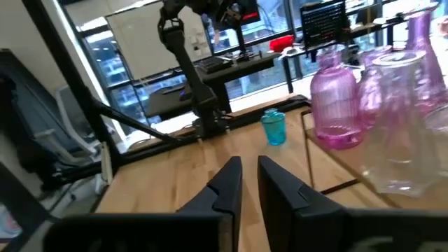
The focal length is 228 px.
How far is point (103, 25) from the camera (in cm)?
328.6
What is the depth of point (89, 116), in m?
0.736
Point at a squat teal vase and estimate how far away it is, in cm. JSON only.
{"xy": [273, 129], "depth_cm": 64.1}
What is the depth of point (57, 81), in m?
2.995
